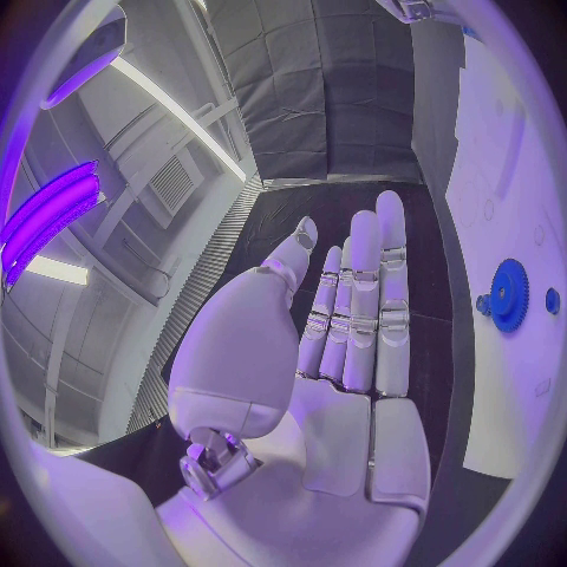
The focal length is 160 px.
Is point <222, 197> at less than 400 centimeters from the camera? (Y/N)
Y

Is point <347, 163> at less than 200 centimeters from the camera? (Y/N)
Y

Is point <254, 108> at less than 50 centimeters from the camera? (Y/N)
N

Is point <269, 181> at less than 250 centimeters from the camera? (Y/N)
Y

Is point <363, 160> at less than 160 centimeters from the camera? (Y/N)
Y

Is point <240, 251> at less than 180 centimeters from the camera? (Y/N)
Y

